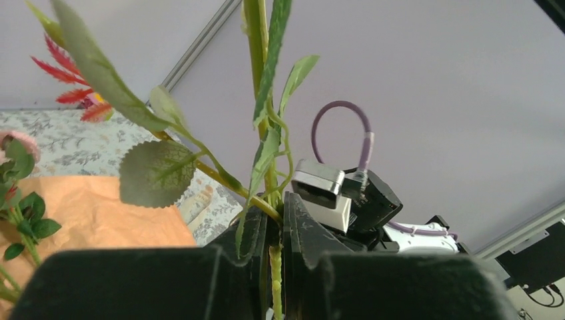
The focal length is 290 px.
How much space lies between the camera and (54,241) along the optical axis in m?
0.45

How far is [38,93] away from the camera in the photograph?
0.60 m

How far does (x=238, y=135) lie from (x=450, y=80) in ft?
2.08

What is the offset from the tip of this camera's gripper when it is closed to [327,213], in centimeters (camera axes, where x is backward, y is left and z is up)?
(-14.8, -4.7, -3.3)

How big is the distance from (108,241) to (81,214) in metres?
0.07

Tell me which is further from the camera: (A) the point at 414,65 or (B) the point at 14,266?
(A) the point at 414,65

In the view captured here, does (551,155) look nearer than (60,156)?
No

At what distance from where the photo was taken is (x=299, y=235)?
0.09m

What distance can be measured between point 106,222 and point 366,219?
453mm

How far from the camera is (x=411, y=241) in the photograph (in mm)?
436

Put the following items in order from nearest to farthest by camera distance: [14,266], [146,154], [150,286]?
[150,286] < [146,154] < [14,266]

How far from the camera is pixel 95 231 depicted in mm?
487

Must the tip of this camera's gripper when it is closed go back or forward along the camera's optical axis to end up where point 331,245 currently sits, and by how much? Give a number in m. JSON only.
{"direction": "back", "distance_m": 0.071}

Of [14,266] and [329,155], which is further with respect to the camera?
[329,155]

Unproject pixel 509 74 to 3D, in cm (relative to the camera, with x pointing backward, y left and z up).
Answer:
(-72.8, -57.9, 22.8)

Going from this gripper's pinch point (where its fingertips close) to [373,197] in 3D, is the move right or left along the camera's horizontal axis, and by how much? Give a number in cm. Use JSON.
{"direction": "right", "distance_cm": 10.5}

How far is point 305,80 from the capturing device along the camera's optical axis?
852 mm

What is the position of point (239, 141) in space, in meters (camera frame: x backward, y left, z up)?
(-0.938, 0.145, 0.072)

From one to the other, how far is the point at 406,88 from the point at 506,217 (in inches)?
18.23

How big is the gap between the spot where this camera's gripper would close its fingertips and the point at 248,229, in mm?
58

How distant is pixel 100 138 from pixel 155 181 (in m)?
0.73

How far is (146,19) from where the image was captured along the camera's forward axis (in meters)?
0.66

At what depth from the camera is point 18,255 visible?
1.314 feet

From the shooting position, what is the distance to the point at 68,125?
64.5 centimetres

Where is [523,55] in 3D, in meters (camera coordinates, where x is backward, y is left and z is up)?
(-0.711, -0.601, 0.270)

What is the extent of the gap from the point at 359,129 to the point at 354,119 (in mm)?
35

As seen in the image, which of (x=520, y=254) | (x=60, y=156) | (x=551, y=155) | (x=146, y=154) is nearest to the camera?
(x=146, y=154)
